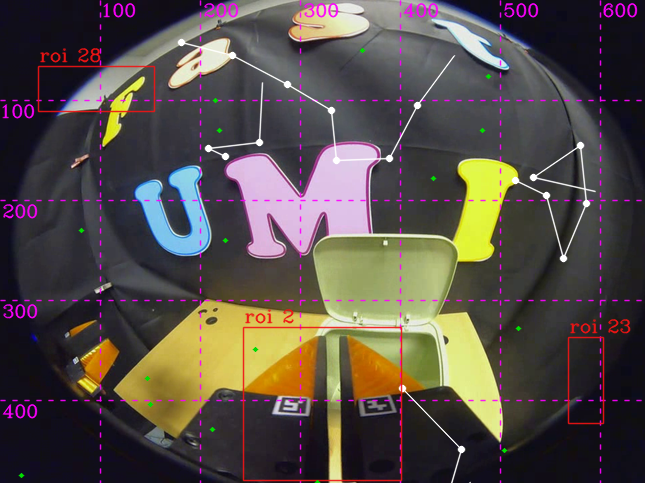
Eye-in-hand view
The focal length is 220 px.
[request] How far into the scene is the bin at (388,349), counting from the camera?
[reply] ~38 centimeters.
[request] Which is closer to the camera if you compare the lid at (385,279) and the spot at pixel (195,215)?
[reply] The lid at (385,279).
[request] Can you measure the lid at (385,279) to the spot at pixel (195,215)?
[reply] ~54 centimeters.
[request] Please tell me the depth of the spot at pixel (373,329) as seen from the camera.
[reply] ~34 centimeters.
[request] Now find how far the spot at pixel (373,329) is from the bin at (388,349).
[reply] ~10 centimeters.
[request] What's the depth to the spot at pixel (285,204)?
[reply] ~49 centimeters.
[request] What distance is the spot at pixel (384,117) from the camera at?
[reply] ~36 centimeters.
